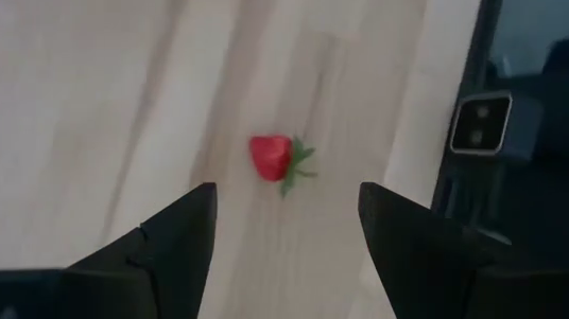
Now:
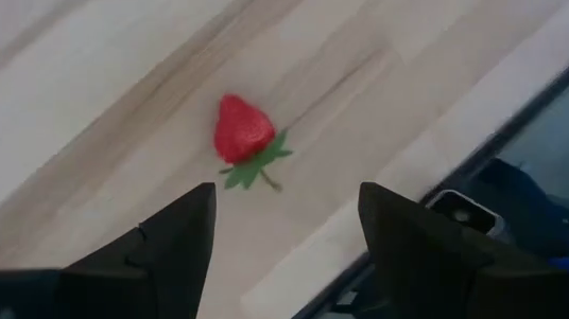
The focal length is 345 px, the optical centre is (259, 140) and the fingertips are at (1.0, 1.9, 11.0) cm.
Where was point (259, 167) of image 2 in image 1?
[295, 170]
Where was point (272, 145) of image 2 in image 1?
[295, 151]
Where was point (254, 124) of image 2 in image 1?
[274, 145]
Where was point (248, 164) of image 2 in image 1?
[288, 173]
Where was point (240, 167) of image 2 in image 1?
[285, 178]
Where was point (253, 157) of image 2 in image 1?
[288, 166]
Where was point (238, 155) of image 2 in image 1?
[277, 171]
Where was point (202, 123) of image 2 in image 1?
[246, 163]
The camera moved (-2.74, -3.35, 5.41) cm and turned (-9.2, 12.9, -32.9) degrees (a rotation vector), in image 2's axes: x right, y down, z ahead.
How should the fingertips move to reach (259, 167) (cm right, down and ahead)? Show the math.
Match in image 1: (295, 170)
Lens distortion: small
Without the rotation = (295, 170) rotated by (9.2, -12.9, 32.9) degrees = (215, 110)
Shift in y = 110 - 167 = -57 px
Pixels from centre = 110 - 140 = -30 px
Depth = (focal length · move down - pixels from centre · move ahead) / shift = (345 · (-3.35) - (-30) · 5.41) / (-57) = (-1155.75 - (-162.3)) / (-57) = -993.45 / (-57) = 17.4 cm
Right of the camera = (x - centre x) · depth / focal length = (259 - 259) · 17.4 / 345 = 0.0 cm
Down from the camera = (y - centre y) · depth / focal length = (167 - 140) · 17.4 / 345 = 1.4 cm
From the fingertips = (right, down, depth) - fingertips = (0.0, 1.4, 17.4) - (1.0, 1.9, 11.0) = (-1.0, -0.5, 6.4) cm
Would closing now pinch that exact spot? no
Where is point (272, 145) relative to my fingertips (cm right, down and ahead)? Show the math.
Match in image 1: (295, 151)
Lens distortion: small
Without the rotation = (295, 151) rotated by (9.2, -12.9, 32.9) degrees = (225, 94)
Shift in y = 94 - 145 = -51 px
Pixels from centre = 94 - 140 = -46 px
Depth = (focal length · move down - pixels from centre · move ahead) / shift = (345 · (-3.35) - (-46) · 5.41) / (-51) = (-1155.75 - (-248.86)) / (-51) = -906.89 / (-51) = 17.8 cm
Right of the camera = (x - centre x) · depth / focal length = (272 - 259) · 17.8 / 345 = 0.7 cm
Down from the camera = (y - centre y) · depth / focal length = (145 - 140) · 17.8 / 345 = 0.3 cm
From the fingertips = (right, down, depth) - fingertips = (0.7, 0.3, 17.8) - (1.0, 1.9, 11.0) = (-0.3, -1.6, 6.8) cm
Would closing now pinch that exact spot? no
